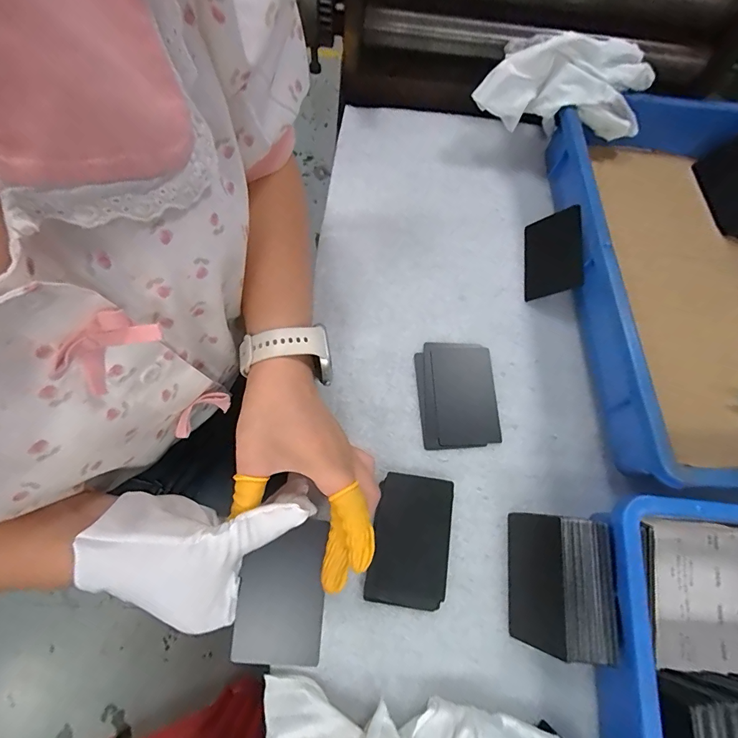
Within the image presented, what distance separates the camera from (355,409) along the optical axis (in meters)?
0.340

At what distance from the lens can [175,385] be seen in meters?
0.247

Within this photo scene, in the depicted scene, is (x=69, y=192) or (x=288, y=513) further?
(x=288, y=513)

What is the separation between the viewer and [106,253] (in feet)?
0.610

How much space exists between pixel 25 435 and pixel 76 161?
0.407ft

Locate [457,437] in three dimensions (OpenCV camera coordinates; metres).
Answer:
(0.074, 0.057, 0.339)

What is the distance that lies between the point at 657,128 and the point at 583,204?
6.14 inches

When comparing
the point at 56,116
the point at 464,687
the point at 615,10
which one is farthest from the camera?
the point at 615,10

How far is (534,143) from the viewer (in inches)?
17.40

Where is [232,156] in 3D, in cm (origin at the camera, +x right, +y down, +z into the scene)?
(-8.0, -12.4, 23.6)

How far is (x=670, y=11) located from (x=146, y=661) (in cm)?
132.4

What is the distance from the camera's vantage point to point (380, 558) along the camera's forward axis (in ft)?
0.987

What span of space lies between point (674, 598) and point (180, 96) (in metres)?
0.453

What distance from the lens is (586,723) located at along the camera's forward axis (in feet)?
0.922

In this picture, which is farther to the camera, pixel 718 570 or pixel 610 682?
pixel 718 570

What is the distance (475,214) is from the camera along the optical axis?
1.362 feet

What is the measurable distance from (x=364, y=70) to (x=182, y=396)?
385 millimetres

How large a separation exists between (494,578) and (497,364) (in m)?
0.172

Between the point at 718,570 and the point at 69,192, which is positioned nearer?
the point at 69,192

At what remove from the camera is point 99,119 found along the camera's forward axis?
15.7cm

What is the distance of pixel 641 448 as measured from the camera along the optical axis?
28.2cm

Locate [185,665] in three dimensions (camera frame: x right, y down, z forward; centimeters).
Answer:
(-39.4, 63.6, 86.7)

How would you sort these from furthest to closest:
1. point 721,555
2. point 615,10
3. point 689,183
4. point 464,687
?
point 689,183 → point 615,10 → point 721,555 → point 464,687
